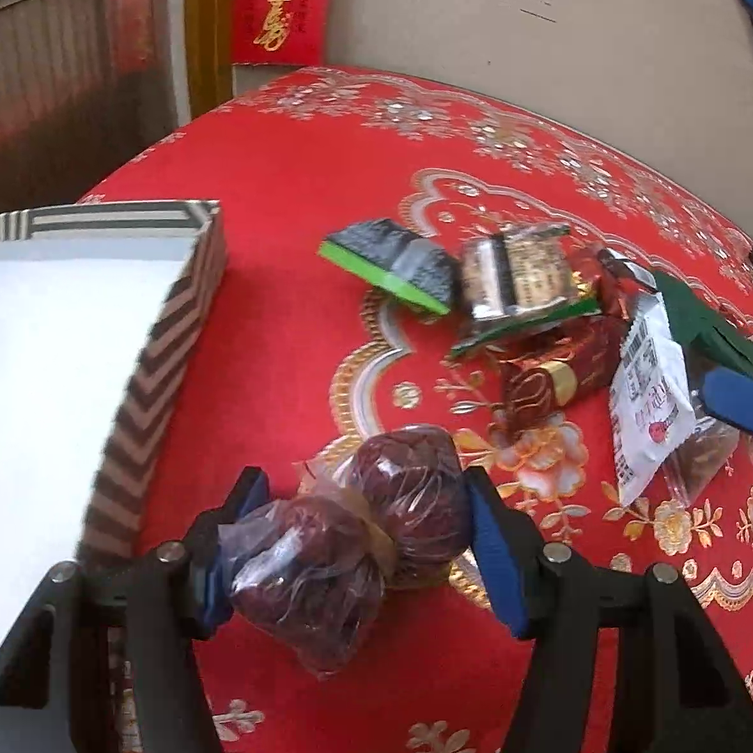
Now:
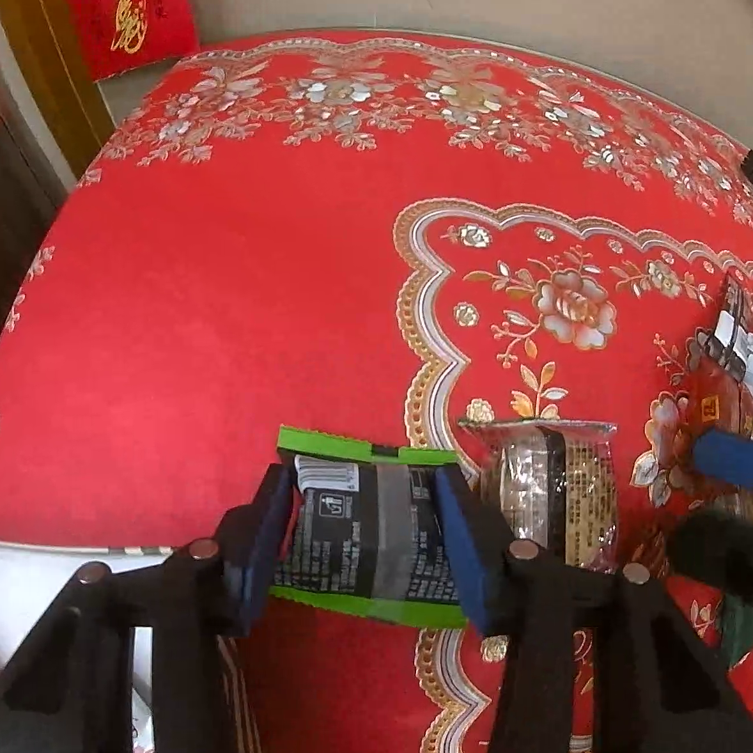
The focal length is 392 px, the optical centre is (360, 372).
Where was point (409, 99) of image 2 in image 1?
[457, 126]
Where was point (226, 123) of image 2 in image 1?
[327, 107]
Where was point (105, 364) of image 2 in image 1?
[202, 184]
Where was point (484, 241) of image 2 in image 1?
[474, 194]
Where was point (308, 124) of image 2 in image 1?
[381, 120]
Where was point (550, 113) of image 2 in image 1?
[566, 161]
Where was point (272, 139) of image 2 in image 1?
[354, 121]
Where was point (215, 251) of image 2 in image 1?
[297, 156]
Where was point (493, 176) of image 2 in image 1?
[496, 173]
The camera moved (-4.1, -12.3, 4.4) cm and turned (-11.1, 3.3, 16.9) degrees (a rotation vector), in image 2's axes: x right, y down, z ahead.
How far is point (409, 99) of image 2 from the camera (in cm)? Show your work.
In image 1: (457, 126)
Lens distortion: too large to triangulate
Depth ~ 23.7 cm
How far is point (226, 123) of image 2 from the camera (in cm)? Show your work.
In image 1: (327, 107)
Lens distortion: too large to triangulate
Depth ~ 22.1 cm
